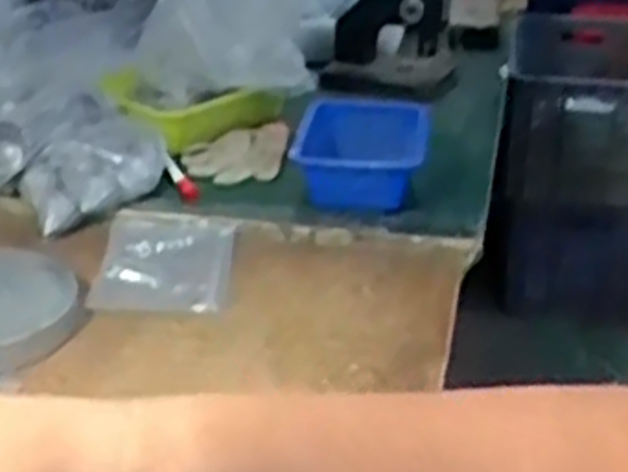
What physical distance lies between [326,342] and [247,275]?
5.38 inches

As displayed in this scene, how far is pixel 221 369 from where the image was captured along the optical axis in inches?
44.19

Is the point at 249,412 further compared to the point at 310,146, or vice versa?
the point at 310,146

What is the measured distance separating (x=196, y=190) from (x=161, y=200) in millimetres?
43

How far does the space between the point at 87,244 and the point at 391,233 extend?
1.181 feet

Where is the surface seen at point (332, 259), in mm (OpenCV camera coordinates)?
(20, 25, 1256)

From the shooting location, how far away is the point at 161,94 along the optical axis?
1522mm

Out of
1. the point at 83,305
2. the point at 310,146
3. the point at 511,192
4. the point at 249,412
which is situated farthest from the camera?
the point at 511,192

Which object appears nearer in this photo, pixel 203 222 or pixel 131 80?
pixel 203 222

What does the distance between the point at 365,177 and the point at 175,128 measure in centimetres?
28.5

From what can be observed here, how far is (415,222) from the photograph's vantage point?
125.2 centimetres

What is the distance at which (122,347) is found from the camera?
1.167 meters

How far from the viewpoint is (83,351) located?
3.804 feet

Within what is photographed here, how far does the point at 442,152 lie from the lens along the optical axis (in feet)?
4.767

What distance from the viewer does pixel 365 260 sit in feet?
4.080

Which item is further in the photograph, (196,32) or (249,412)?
(196,32)

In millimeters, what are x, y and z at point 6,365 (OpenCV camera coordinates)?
(-293, 123, 1089)

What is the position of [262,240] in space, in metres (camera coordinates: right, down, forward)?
(-0.058, 0.005, 1.287)

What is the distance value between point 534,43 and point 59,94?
132.8cm

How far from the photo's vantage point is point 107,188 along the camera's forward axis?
52.65 inches

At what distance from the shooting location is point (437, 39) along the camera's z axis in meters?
1.669

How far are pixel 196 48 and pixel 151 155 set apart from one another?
0.145m

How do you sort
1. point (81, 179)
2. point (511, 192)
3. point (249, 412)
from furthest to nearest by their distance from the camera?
point (511, 192) > point (81, 179) > point (249, 412)
